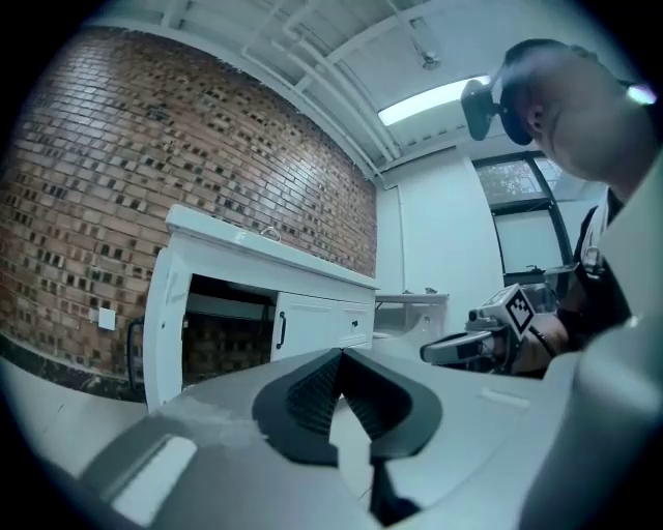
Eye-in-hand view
**Give me the depth of pixel column 346, row 254.**
Roughly 4.9ft

**If I'm looking through this camera, how far away is pixel column 472, row 254?**
Roughly 4.0ft

**depth of pixel column 200, row 219**
Roughly 1.0ft

**i need the depth for pixel column 388, row 172**
Roughly 6.7ft

